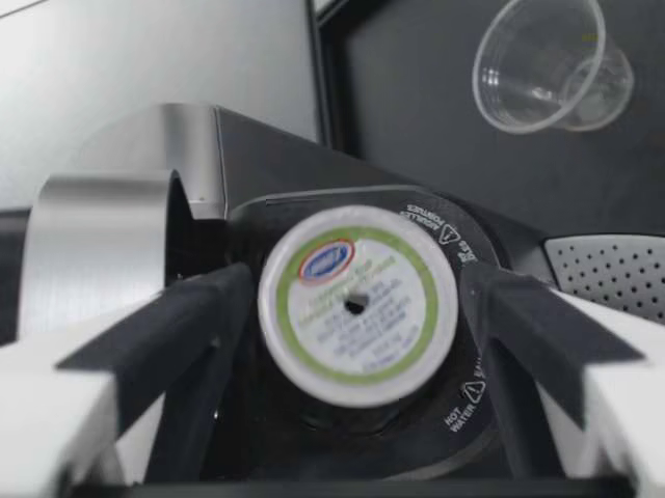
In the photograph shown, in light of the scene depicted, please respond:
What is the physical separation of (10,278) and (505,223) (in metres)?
0.298

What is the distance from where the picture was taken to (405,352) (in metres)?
0.176

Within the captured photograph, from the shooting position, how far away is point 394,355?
0.176 m

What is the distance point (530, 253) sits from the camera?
400 mm

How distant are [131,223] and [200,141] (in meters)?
0.108

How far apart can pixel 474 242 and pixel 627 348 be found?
4.50 inches

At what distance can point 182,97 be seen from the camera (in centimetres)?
57.4

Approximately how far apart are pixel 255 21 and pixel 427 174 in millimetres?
237

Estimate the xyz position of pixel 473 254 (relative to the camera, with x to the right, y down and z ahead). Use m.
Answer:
(0.034, 0.003, 0.186)

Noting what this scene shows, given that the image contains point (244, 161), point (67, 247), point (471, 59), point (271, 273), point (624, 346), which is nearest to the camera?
point (624, 346)

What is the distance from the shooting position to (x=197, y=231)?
0.230 meters

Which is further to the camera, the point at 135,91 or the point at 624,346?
the point at 135,91

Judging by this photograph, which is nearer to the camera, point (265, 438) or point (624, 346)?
point (624, 346)

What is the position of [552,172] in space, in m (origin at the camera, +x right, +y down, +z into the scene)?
(0.132, -0.048, 0.439)

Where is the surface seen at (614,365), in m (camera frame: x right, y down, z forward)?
(0.027, 0.013, 0.069)

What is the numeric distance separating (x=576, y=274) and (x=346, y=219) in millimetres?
243

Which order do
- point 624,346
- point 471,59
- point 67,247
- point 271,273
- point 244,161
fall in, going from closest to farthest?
point 624,346, point 67,247, point 271,273, point 244,161, point 471,59

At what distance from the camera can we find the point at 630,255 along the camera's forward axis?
36.6 centimetres

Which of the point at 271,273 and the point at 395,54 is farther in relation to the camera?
the point at 395,54

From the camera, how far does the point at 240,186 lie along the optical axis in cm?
26.4

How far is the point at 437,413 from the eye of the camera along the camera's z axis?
17.7 cm

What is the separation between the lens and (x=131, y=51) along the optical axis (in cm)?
56.1
